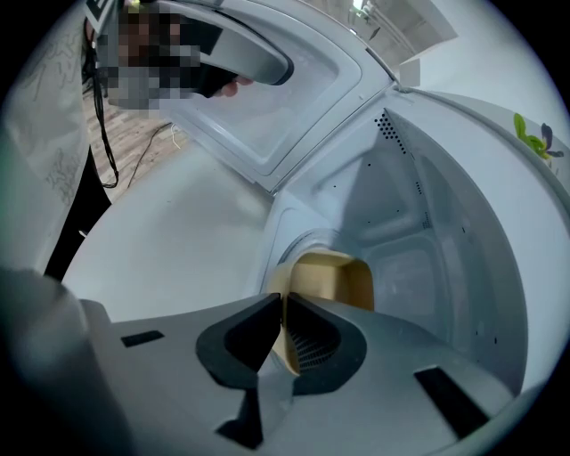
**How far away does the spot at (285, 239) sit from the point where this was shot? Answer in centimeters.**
about 19.5 cm

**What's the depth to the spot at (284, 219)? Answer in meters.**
about 0.206 m

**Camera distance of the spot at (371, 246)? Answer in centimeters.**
about 30.0 cm

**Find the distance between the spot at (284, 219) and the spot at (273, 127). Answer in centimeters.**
about 13.5 cm

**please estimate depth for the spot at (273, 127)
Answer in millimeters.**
about 162 mm

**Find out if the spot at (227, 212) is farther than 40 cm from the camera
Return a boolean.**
false

